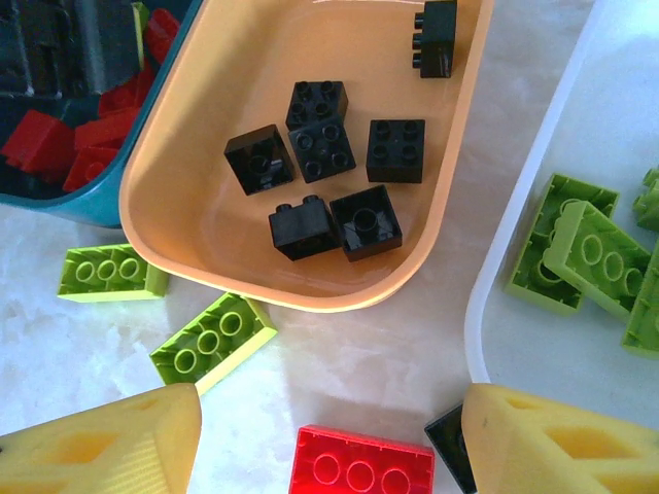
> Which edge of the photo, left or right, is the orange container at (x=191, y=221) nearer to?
Left.
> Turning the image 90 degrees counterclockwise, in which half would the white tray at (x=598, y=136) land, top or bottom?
Top.
